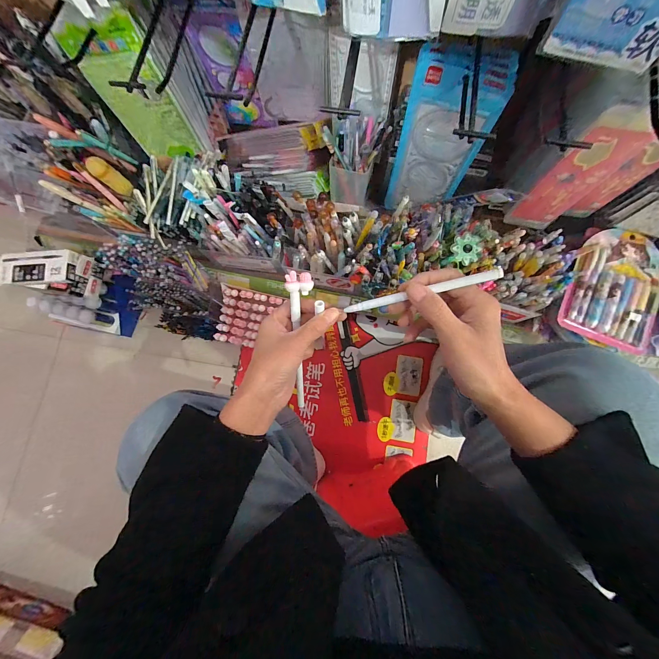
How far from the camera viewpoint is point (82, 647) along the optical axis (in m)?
0.216

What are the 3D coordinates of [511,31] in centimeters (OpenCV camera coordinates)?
(16.2, -26.4, 25.0)

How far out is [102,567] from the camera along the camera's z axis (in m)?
0.247

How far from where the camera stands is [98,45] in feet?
1.220

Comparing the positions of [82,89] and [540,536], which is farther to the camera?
[82,89]

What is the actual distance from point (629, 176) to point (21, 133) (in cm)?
98.8

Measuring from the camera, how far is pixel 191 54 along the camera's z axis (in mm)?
461

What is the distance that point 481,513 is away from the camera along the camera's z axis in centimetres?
31.3

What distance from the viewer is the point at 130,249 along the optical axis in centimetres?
49.4

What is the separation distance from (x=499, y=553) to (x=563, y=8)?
486 millimetres

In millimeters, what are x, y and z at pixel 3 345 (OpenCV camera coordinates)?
(-931, 45, 806)

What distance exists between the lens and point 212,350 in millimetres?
786

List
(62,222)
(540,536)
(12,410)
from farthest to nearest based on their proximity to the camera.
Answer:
(12,410), (62,222), (540,536)

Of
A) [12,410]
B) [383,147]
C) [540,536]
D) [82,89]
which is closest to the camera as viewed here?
[540,536]

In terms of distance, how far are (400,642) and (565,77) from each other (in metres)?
0.677

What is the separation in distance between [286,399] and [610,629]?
328 mm

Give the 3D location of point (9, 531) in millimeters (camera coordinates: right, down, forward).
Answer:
(-848, 535, 747)

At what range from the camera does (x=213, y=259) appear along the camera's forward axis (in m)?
0.616

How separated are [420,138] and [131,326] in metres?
0.838

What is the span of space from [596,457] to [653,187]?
410mm

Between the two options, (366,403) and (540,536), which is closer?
(540,536)

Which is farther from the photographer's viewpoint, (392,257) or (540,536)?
(392,257)

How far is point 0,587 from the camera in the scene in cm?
72.1
